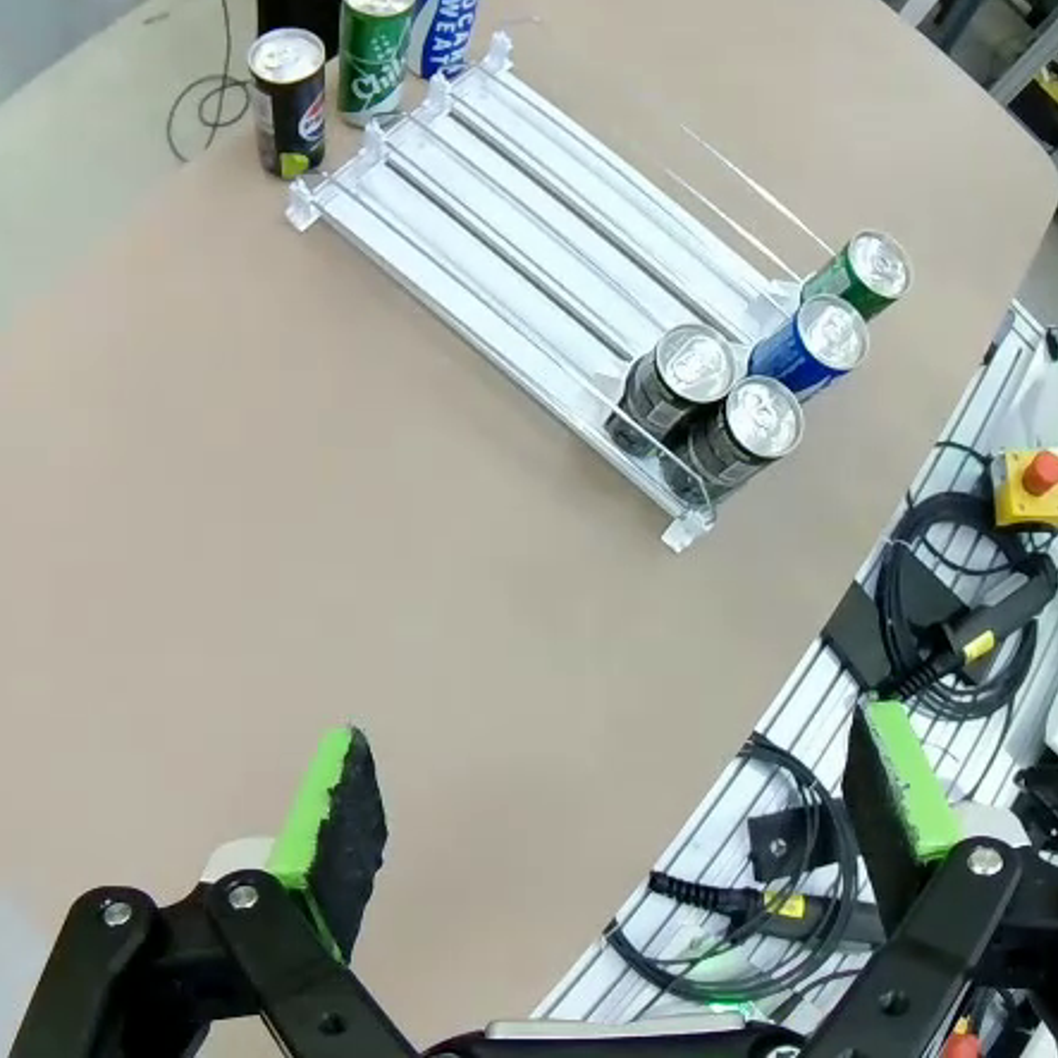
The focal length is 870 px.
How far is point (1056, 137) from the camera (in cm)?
211.3
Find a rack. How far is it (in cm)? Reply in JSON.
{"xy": [486, 199], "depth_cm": 63.9}
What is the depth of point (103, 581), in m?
0.51
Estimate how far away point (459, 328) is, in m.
0.61
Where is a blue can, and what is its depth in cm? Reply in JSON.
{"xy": [820, 342], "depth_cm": 50.9}
